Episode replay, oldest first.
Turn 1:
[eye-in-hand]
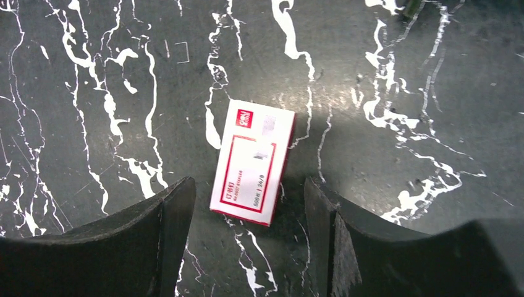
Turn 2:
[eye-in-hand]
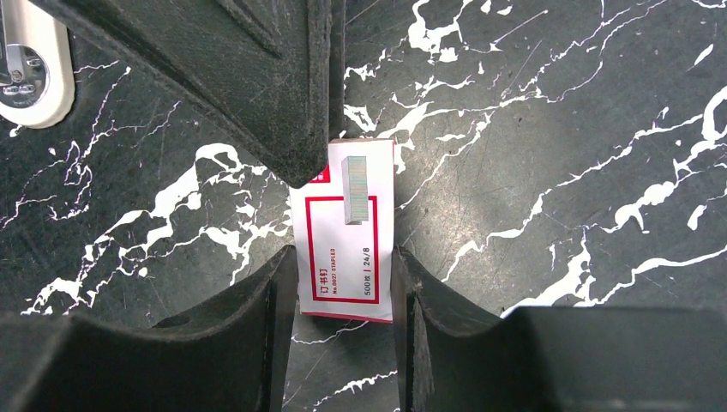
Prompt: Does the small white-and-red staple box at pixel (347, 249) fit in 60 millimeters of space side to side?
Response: Yes.

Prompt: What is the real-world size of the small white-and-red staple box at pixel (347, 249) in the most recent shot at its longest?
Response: ~70 millimeters.

